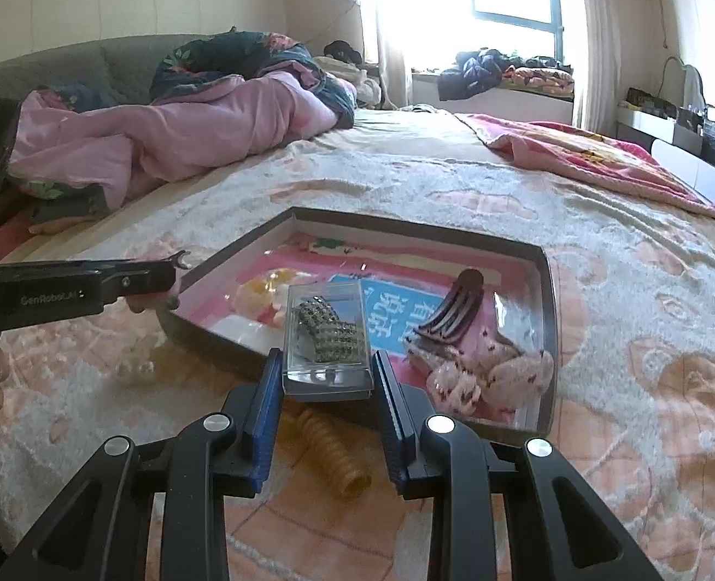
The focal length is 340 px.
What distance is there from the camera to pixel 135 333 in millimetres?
265

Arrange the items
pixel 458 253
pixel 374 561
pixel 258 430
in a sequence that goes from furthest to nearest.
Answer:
pixel 458 253 → pixel 374 561 → pixel 258 430

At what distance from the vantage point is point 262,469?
70mm

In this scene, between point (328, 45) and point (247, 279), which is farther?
point (328, 45)

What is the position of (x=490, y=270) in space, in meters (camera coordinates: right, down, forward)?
(0.141, -0.020, 0.336)

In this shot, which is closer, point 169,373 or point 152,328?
point 169,373

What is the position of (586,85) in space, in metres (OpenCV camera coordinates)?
(1.836, -1.542, 1.786)

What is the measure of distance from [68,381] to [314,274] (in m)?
0.268

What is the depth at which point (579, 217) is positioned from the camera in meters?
0.463

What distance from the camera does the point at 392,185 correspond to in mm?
562

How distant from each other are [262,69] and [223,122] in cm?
47.7

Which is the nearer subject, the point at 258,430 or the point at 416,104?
the point at 258,430

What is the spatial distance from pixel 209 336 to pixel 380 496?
15.4 cm

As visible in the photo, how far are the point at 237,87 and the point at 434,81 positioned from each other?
2.196 m

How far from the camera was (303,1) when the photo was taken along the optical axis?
2.079m

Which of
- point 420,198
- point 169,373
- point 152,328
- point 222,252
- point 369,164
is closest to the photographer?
point 169,373

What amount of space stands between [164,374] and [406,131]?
3.509 feet

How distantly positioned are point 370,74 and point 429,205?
7.386ft

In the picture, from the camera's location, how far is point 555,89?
2009mm

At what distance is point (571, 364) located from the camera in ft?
0.750

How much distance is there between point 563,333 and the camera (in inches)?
10.20

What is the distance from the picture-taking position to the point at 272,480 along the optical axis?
0.536 ft

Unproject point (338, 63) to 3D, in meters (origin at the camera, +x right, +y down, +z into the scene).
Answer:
(-0.106, -1.629, 2.019)
